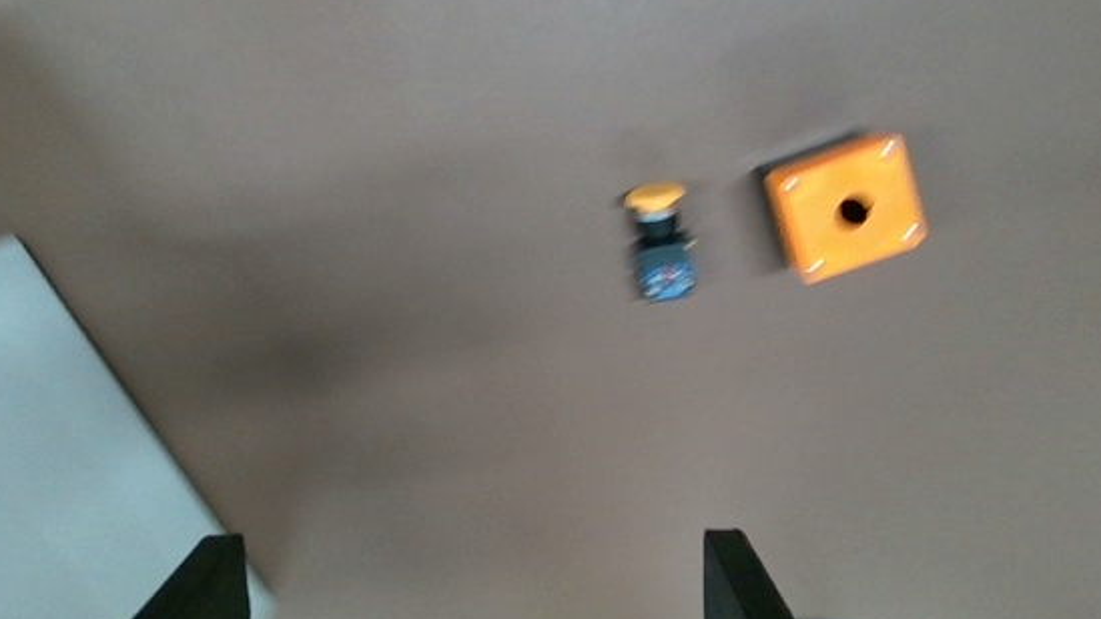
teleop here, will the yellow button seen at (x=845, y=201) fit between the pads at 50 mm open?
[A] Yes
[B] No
B
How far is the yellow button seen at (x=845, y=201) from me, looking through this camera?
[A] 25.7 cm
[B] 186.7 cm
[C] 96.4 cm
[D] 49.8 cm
D
